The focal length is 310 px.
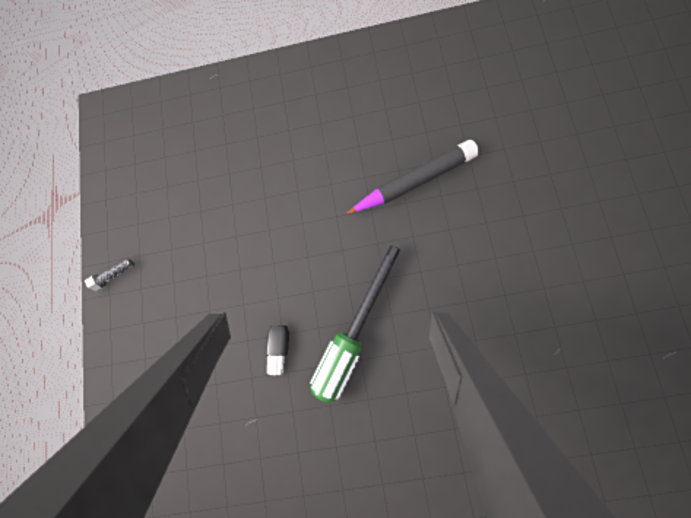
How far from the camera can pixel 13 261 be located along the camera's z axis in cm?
125.7

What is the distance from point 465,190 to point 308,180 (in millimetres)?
144

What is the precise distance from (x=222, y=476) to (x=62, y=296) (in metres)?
1.362

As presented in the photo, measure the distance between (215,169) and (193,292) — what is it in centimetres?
12.1

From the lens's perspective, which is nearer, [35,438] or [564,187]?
[564,187]

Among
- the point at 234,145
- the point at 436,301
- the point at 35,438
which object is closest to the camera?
the point at 436,301

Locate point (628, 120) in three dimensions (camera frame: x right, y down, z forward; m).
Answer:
(0.252, -0.123, 0.267)

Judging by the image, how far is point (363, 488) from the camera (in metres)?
0.241

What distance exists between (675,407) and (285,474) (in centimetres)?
30.8

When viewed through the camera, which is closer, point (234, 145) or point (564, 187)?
point (564, 187)

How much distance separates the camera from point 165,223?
0.304 meters

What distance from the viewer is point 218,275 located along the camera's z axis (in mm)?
288

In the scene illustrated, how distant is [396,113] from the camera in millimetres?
295

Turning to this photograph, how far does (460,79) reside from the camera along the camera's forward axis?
11.54 inches

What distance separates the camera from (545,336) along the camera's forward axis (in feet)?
0.801

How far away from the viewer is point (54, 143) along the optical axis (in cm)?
133.5

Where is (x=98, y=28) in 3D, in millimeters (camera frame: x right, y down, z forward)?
(-1096, -1026, 1418)
